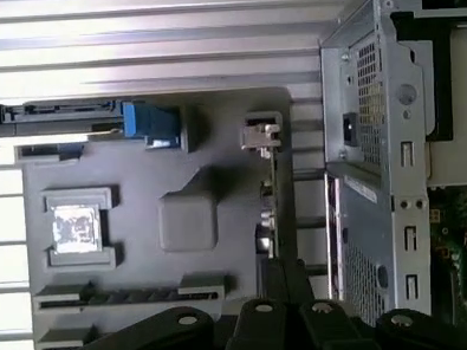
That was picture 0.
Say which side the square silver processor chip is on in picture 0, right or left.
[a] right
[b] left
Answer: b
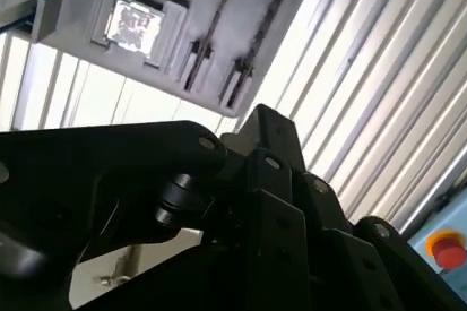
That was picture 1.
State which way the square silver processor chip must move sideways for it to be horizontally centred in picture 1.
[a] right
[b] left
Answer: a
